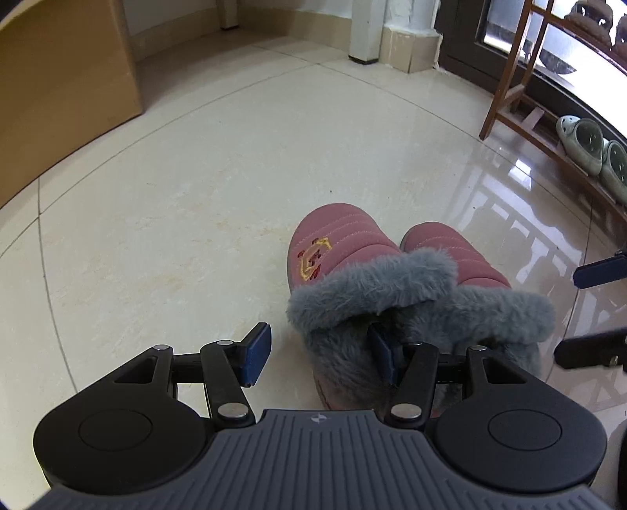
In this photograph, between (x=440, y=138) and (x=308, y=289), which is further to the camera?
(x=440, y=138)

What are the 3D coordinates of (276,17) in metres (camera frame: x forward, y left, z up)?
(0.655, 0.131, 0.730)

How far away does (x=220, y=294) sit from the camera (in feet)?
0.805

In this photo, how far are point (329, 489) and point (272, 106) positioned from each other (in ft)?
1.578

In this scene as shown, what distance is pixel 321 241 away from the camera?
0.196 m

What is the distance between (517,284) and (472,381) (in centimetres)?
24.7

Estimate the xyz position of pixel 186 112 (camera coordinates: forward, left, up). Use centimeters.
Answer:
(41.9, 22.7, 24.9)

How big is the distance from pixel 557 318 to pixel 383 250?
9.44 inches

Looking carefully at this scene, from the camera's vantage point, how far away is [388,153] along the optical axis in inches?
14.00

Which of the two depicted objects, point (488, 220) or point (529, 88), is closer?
point (488, 220)

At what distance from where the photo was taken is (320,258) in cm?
17.9

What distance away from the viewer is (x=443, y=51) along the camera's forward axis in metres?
0.530

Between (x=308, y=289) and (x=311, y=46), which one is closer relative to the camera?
(x=308, y=289)

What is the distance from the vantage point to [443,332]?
0.435 ft

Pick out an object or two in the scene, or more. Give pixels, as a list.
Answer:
- green clogs (584, 143)
- wooden rack (525, 118)

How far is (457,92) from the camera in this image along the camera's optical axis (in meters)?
0.497

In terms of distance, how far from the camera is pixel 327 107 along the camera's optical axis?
419 millimetres

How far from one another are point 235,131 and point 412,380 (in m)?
0.401
